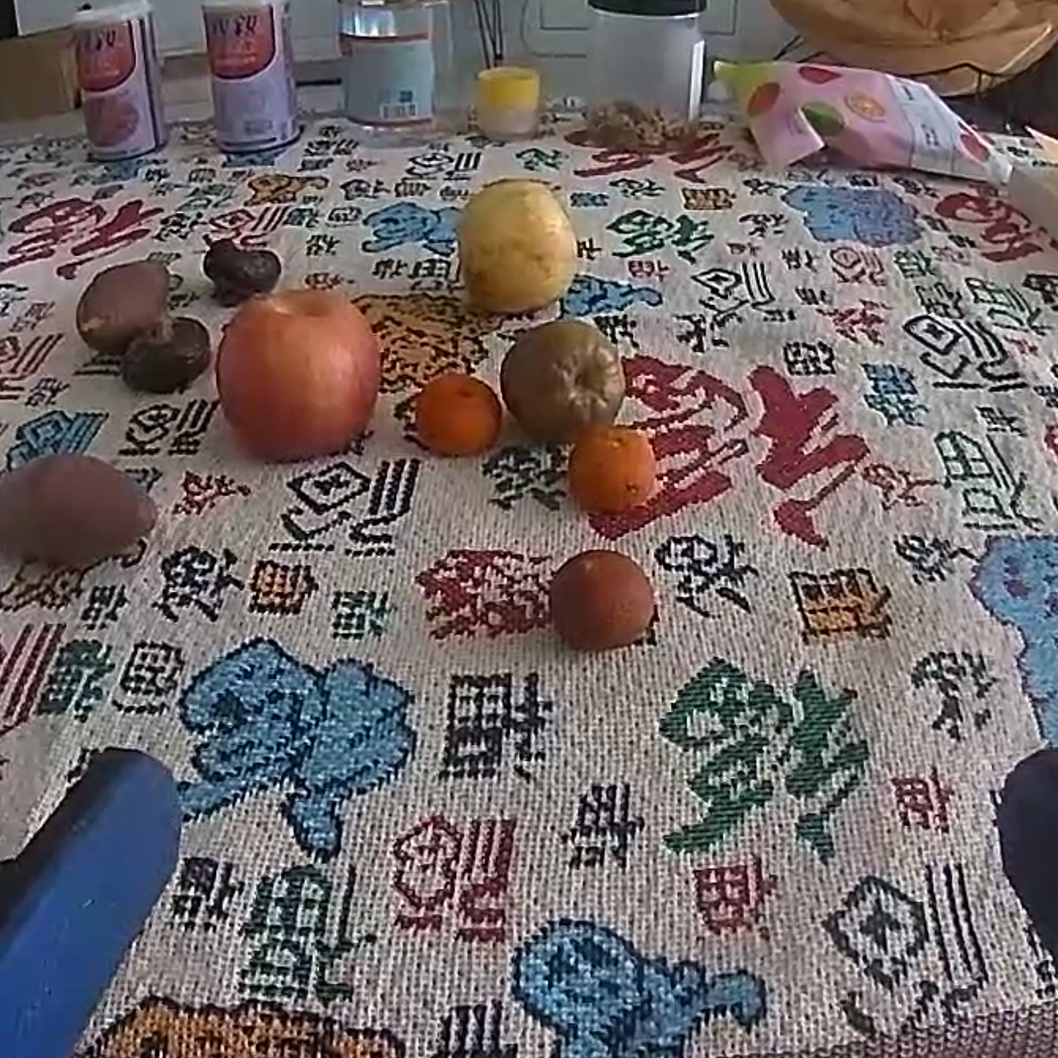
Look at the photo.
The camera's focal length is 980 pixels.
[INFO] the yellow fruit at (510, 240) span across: 53 mm
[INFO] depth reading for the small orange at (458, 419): 367 mm
